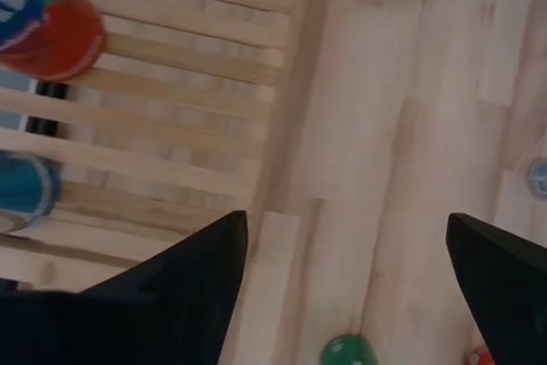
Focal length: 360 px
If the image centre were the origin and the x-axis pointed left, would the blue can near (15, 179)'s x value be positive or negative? positive
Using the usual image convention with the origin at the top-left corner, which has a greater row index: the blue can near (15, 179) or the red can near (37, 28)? the blue can
